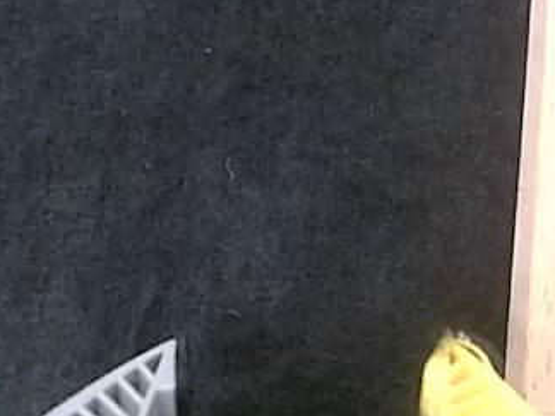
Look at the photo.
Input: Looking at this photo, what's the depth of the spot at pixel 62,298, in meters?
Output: The depth is 0.139 m.
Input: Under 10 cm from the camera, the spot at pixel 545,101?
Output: no
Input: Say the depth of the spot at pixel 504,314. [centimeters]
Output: 14.5 cm or so.
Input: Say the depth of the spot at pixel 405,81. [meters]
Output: 0.151 m, roughly.
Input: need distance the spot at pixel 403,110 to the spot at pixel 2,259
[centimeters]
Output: It comes to 8.0 cm.
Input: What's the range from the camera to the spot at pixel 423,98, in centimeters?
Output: It's roughly 15.1 cm from the lens.
